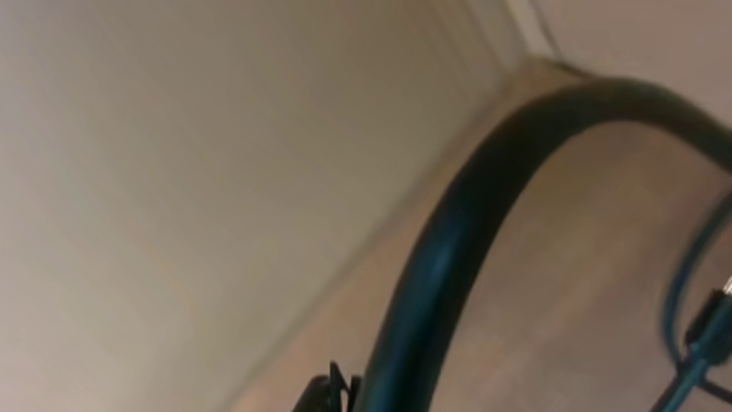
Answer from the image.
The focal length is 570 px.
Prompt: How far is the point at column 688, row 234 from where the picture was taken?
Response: approx. 407 mm

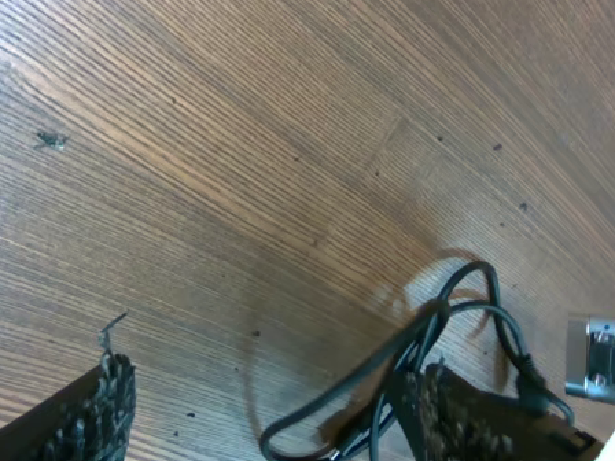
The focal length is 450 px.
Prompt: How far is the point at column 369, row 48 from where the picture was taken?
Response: approx. 231 mm

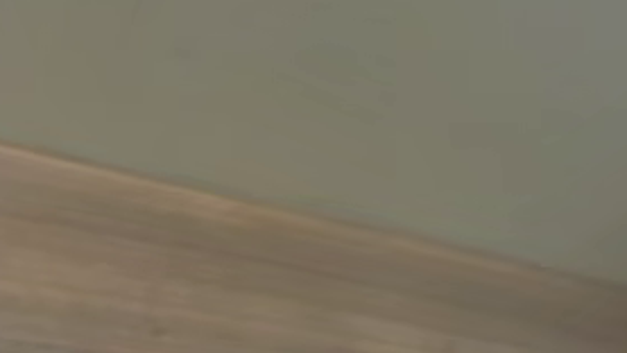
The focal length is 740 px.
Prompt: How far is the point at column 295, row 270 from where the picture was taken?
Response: approx. 589 mm

